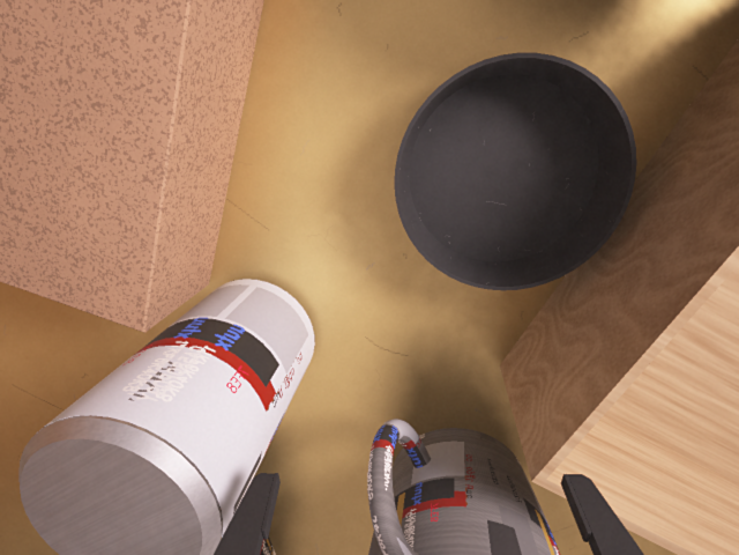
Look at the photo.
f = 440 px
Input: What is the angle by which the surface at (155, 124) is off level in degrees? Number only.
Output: 0
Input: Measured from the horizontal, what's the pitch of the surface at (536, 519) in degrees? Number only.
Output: 84
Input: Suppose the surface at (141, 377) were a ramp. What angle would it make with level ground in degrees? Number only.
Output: 90
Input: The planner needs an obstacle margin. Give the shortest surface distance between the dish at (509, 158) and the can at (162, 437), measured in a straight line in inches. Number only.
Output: 2.8
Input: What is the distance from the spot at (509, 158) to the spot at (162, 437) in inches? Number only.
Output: 6.7
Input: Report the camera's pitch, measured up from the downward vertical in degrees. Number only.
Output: 21
